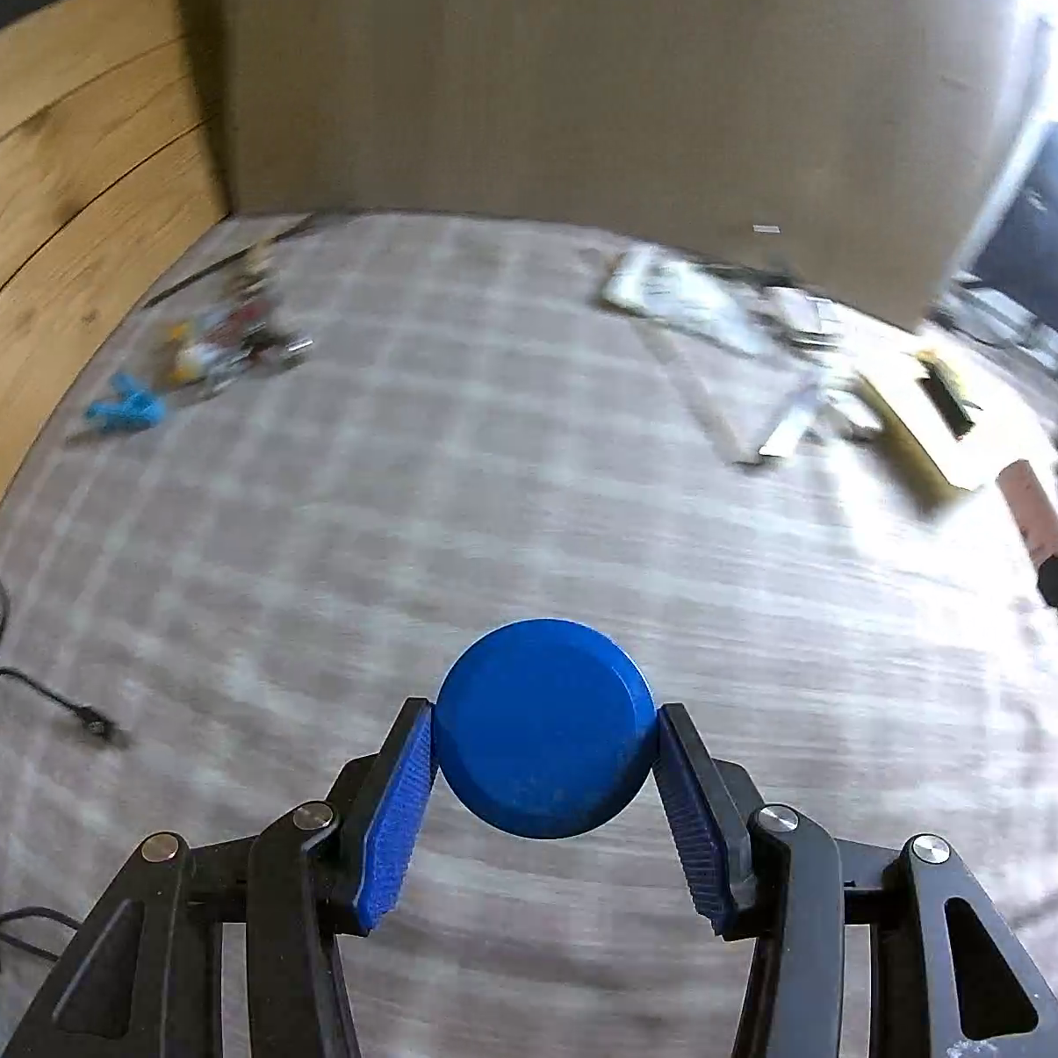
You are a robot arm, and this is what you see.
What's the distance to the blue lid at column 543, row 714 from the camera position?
Approximately 10.4 cm.
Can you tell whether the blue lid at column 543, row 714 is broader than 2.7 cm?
yes
